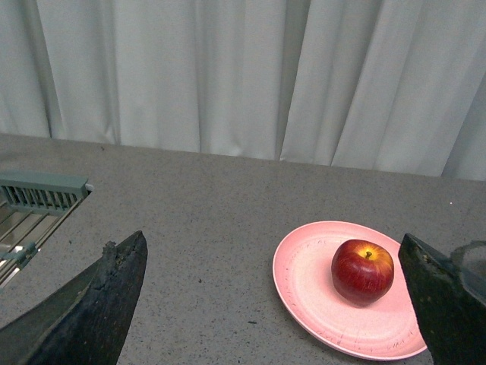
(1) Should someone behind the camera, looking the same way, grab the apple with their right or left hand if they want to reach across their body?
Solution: left
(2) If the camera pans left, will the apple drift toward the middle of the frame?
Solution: no
